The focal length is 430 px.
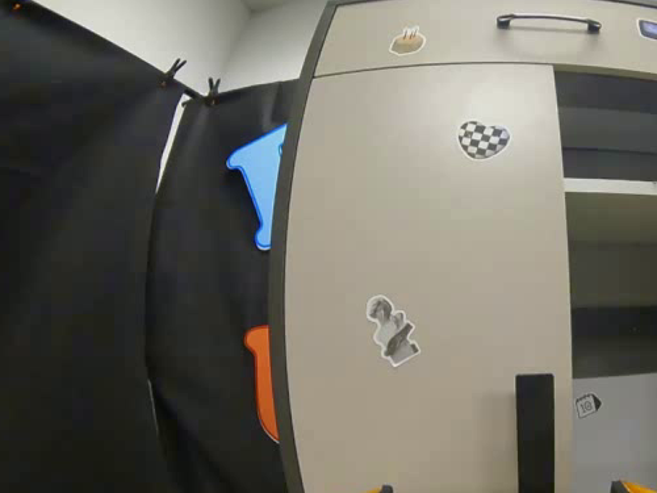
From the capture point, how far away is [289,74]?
1.577m

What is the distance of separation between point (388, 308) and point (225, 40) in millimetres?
1890

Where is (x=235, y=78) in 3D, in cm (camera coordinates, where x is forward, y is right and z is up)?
(168.5, -47.5, 81.0)

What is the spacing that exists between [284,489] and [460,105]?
1.004m

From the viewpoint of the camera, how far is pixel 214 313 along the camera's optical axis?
1.023 metres

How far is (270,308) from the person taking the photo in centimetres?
39.0

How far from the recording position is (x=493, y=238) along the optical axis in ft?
1.123

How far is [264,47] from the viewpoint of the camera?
170.5 cm

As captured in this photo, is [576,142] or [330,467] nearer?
[330,467]

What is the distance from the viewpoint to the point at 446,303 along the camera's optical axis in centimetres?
34.3

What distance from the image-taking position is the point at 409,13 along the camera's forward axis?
17.44 inches

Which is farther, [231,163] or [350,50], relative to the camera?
[231,163]

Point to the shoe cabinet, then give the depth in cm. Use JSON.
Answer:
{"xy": [514, 40], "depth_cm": 38.9}

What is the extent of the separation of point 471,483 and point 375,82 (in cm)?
45.8

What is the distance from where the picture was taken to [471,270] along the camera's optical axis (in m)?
0.342

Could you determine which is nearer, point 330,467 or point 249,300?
point 330,467

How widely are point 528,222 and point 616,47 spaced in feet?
0.902

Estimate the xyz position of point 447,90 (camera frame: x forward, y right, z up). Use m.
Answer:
(0.394, 0.104, 0.184)
